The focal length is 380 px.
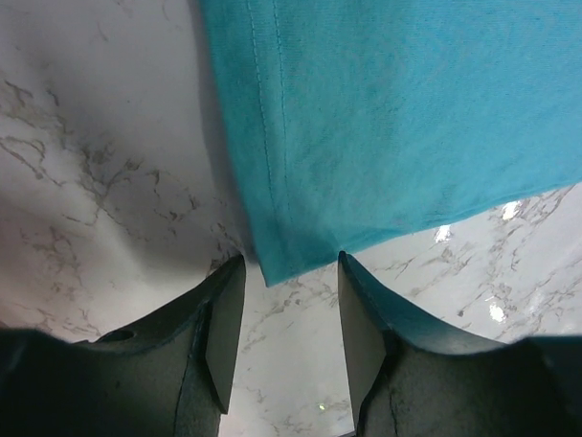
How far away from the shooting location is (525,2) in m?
0.108

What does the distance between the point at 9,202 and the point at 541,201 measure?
0.215m

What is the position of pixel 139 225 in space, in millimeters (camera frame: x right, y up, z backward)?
(-51, -2, -126)

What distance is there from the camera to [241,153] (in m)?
0.115

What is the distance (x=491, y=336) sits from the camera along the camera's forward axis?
0.922 feet

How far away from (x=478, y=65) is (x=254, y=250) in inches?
3.98

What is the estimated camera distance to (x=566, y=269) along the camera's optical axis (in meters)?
0.238

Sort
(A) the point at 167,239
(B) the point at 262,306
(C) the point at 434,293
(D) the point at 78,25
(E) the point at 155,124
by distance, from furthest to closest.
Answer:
(C) the point at 434,293 > (B) the point at 262,306 > (A) the point at 167,239 > (E) the point at 155,124 > (D) the point at 78,25

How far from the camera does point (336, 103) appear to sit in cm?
11.1

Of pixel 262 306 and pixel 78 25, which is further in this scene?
pixel 262 306

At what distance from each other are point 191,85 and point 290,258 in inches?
3.01

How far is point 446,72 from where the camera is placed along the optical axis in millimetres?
115

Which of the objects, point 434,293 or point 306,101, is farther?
point 434,293

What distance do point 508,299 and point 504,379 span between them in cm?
24.3

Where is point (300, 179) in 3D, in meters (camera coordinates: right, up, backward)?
(0.003, 0.013, -0.126)

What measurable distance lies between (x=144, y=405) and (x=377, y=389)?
0.047 meters

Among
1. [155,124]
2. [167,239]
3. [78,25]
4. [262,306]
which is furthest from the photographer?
[262,306]

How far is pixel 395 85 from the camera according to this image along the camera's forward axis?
11.3 cm

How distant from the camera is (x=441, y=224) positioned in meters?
0.167

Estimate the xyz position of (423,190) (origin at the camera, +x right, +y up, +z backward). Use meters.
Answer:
(0.052, 0.011, -0.147)

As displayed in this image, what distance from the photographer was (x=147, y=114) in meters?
0.102

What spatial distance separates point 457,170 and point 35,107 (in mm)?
139

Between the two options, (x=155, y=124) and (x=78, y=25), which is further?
(x=155, y=124)
